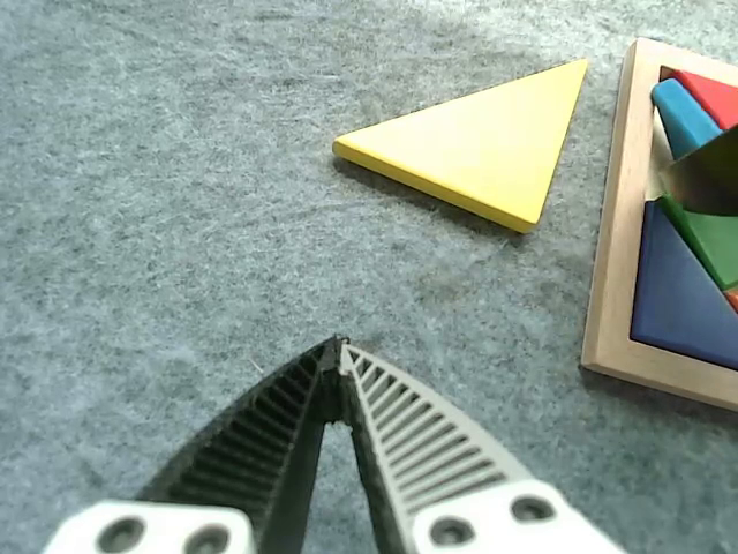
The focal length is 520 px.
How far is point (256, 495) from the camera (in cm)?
8.4
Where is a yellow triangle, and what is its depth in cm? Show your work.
Position in the image: (484, 143)
Opposite edges: (457, 99), (497, 223)
Apparent span = sqrt((497 - 457)^2 + (223 - 99)^2) = 130 px
Real span: about 4.3 cm
Depth = focal length * real span / apparent span = 520 * 4.3 / 130 = 17.2 cm
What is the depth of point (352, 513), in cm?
14.1
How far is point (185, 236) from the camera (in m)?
0.157
